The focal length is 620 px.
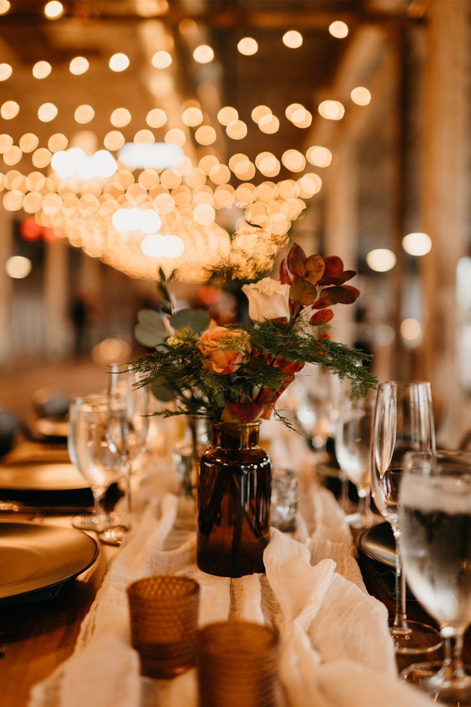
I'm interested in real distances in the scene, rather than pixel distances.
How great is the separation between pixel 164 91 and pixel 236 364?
230 inches

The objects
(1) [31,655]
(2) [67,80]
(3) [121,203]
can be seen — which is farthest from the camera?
(3) [121,203]

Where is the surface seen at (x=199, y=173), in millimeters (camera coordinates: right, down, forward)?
(-459, -2330, 7965)

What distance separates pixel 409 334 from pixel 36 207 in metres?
7.83

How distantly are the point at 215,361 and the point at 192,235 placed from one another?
9651 millimetres

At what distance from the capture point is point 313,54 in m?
5.94

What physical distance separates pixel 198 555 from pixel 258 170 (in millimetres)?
9126

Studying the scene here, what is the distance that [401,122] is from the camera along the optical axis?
15.3 feet

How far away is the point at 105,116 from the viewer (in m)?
7.59

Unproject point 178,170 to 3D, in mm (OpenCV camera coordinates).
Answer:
(-681, -2172, 7320)

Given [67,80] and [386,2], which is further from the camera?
[67,80]

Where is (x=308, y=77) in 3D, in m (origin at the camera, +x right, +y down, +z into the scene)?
(0.77, -2.91, 6.51)

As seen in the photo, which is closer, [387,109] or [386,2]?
[386,2]

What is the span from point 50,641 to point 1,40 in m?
5.62

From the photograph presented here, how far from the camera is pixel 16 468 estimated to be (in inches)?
65.0

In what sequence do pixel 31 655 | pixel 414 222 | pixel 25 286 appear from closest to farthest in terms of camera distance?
1. pixel 31 655
2. pixel 414 222
3. pixel 25 286

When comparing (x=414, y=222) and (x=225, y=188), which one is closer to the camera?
(x=225, y=188)

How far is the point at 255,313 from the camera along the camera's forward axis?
0.92 m

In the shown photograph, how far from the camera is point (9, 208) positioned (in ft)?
30.1

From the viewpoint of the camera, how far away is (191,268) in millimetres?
1169

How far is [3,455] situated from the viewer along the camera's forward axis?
236 cm

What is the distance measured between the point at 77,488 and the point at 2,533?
0.36 m

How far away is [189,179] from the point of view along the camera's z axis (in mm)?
8398
